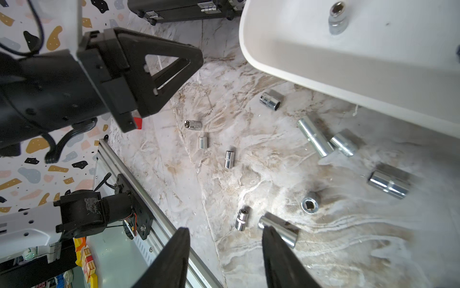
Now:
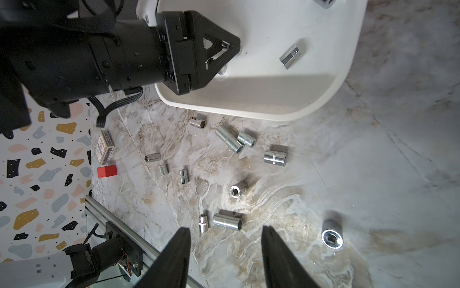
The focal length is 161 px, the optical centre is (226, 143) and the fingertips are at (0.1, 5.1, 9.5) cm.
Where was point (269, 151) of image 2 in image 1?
[381, 173]
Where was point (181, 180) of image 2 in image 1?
[225, 163]
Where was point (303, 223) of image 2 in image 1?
[395, 276]
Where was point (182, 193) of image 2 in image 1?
[220, 177]
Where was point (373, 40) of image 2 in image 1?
out of view
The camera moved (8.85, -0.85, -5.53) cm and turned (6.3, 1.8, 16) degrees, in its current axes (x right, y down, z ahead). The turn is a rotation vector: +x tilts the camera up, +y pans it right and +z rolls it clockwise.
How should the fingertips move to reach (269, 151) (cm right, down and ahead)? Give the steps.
In image 1: (381, 173)
Lens distortion: small
Corrected for the turn = (381, 173) rotated by (-6.3, -1.8, -16) degrees = (378, 147)
Shift in x = 378 - 269 = 109 px
Pixels from centre = 378 - 226 = 152 px
Depth = (focal length · move right - pixels from centre · move ahead) / shift = (161 · 8.85 - 152 · (-5.53)) / 109 = (1424.85 - (-840.56)) / 109 = 2265.41 / 109 = 20.8 cm
Right of the camera = (x - centre x) · depth / focal length = (269 - 226) · 20.8 / 161 = 5.6 cm
Down from the camera = (y - centre y) · depth / focal length = (151 - 143) · 20.8 / 161 = 1.0 cm
Offset = (right, down, depth) - fingertips = (5.6, 1.0, 20.8) - (0.1, 5.1, 9.5) = (5.5, -4.1, 11.3) cm
Between the fingers? no
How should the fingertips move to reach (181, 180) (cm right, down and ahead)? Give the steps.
In image 1: (225, 163)
Lens distortion: small
Corrected for the turn = (225, 163) rotated by (-6.3, -1.8, -16) degrees = (228, 181)
Shift in x = 228 - 181 = 47 px
Pixels from centre = 228 - 226 = 2 px
Depth = (focal length · move right - pixels from centre · move ahead) / shift = (161 · 8.85 - 2 · (-5.53)) / 47 = (1424.85 - (-11.06)) / 47 = 1435.91 / 47 = 30.6 cm
Right of the camera ≈ -8.6 cm
Down from the camera ≈ 6.6 cm
Offset = (right, down, depth) - fingertips = (-8.6, 6.6, 30.6) - (0.1, 5.1, 9.5) = (-8.7, 1.5, 21.1) cm
Between the fingers? no
